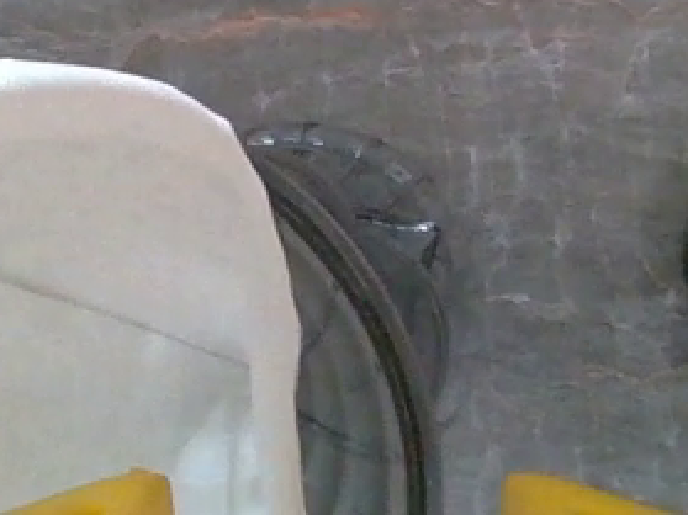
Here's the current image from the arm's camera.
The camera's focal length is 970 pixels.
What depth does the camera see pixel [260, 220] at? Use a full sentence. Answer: Pixel [260, 220] lies at roughly 4.5 in from the camera.
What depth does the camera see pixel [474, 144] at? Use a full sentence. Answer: Pixel [474, 144] lies at roughly 11.5 in from the camera.
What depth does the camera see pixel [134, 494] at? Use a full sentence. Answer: Pixel [134, 494] lies at roughly 3.4 in from the camera.
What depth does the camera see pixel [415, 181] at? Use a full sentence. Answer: Pixel [415, 181] lies at roughly 11.6 in from the camera.
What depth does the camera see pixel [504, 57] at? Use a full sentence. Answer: Pixel [504, 57] lies at roughly 11.3 in from the camera.
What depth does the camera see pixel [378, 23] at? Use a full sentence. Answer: Pixel [378, 23] lies at roughly 11.5 in from the camera.
